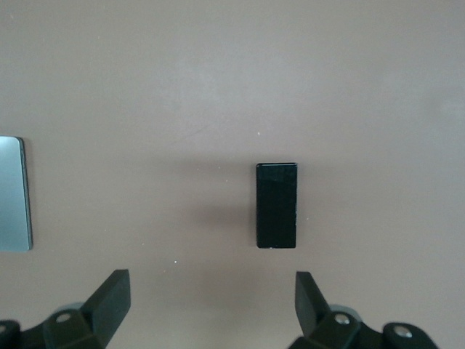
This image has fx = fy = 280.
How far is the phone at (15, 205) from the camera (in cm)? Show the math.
True size ≈ 21.4 cm
Edges: (15, 137), (15, 251)
Apparent size = 251 − 137 = 114 px
Distance from the camera = focal length × true size ÷ apparent size = 280 × 21.4 ÷ 114 = 52.6 cm
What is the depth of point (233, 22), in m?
0.455
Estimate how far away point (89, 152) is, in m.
0.494
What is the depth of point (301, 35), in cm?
45.8
